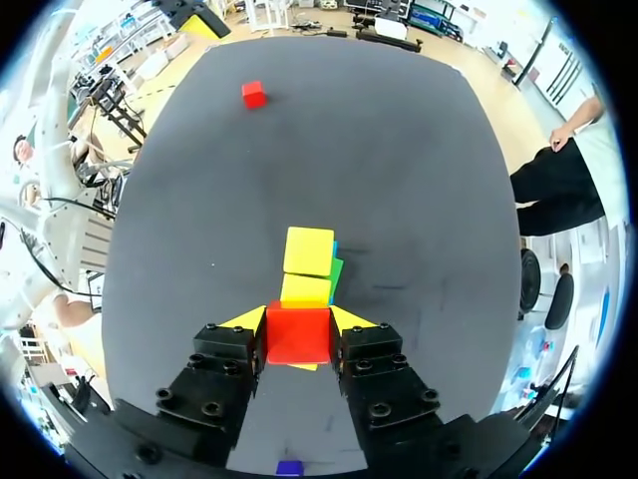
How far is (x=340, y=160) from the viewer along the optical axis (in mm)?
249

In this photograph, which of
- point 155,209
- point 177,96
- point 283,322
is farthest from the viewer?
point 177,96

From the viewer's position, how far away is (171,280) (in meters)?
0.22

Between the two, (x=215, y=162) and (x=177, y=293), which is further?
(x=215, y=162)

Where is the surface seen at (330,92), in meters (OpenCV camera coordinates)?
(0.040, -0.223, 0.281)

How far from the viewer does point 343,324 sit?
3.27 inches

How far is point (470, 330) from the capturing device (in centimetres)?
18.8

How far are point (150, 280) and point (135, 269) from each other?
0.04 meters

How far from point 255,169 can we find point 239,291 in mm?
148

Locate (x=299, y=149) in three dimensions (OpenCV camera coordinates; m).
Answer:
(-0.007, -0.106, 0.255)

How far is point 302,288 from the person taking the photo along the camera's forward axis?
0.13 metres

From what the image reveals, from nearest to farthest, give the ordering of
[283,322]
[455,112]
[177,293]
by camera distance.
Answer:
[283,322]
[177,293]
[455,112]

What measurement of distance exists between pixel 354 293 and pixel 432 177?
0.606 ft

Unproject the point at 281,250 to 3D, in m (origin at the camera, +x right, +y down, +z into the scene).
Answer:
(-0.025, 0.020, 0.225)

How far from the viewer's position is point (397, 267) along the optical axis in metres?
0.21

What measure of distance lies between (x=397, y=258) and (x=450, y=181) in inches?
5.63

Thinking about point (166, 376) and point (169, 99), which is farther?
point (169, 99)

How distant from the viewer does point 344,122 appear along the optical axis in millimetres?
264

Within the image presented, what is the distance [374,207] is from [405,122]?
6.25 inches

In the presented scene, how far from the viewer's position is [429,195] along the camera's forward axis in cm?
23.3

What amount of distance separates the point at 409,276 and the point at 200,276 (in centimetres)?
23.8

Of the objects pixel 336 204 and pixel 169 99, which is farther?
pixel 169 99

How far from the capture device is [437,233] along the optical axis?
222mm
